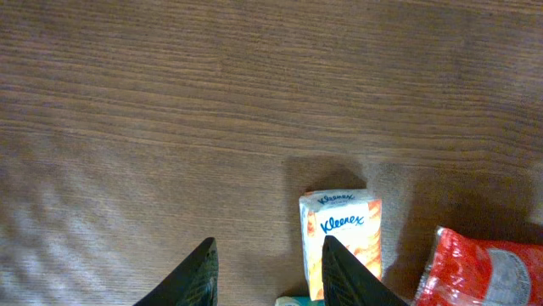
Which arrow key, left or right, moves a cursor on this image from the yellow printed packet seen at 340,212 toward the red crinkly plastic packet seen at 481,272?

right

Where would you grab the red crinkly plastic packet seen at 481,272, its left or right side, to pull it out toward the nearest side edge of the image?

right

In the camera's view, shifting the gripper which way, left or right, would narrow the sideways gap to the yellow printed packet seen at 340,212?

right

